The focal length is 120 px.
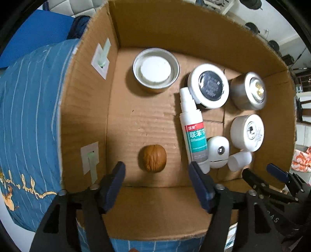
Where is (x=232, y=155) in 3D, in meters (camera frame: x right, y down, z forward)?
(0.133, 0.041, 0.176)

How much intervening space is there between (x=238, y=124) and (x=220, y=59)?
12.3 centimetres

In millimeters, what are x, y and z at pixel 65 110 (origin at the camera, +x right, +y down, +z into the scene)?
(-68, -15, 70)

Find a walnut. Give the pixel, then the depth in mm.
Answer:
[152,158], 149 mm

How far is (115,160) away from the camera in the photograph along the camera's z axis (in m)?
0.169

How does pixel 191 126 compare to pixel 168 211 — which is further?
pixel 191 126

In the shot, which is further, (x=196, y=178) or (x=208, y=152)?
(x=208, y=152)

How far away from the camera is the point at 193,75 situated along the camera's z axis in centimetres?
14.8

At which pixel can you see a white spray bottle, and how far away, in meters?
[193,127], 0.153 meters

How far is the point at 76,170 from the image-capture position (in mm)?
86

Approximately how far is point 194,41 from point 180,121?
0.427 ft

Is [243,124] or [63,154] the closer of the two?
[63,154]

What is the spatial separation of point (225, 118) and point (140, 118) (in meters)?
0.151

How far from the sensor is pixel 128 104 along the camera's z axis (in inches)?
6.61

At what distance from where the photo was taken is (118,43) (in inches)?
5.69

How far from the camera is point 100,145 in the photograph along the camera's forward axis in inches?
5.64

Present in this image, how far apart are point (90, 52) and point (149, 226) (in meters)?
0.183

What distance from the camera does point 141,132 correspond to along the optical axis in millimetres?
173

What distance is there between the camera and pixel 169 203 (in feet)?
0.450

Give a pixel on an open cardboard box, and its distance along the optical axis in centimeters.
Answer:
(87, 108), 10.3 centimeters
